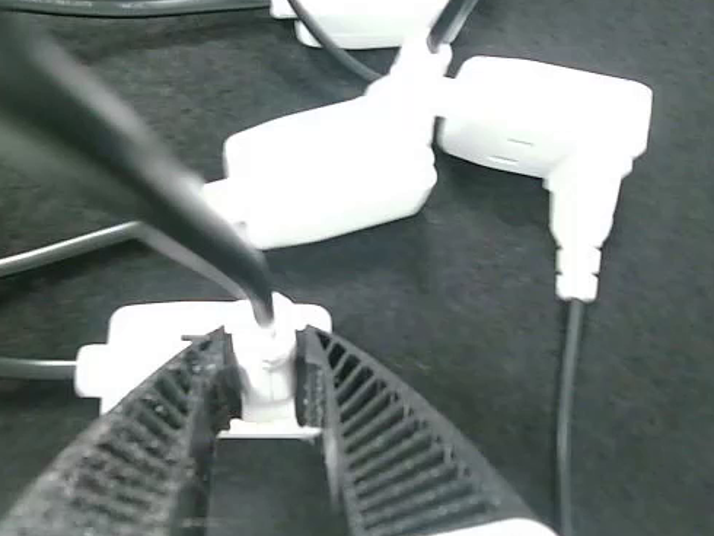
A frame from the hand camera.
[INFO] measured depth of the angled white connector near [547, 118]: 175 millimeters.
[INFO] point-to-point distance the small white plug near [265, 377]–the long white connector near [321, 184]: 53 millimeters.
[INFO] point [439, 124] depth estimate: 187 millimeters.
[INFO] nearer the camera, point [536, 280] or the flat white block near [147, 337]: The flat white block near [147, 337].
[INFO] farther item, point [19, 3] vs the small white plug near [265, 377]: Point [19, 3].
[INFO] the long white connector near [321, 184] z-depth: 158 millimeters.
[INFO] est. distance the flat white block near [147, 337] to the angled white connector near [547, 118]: 114 millimeters.
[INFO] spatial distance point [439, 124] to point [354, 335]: 65 millimeters.
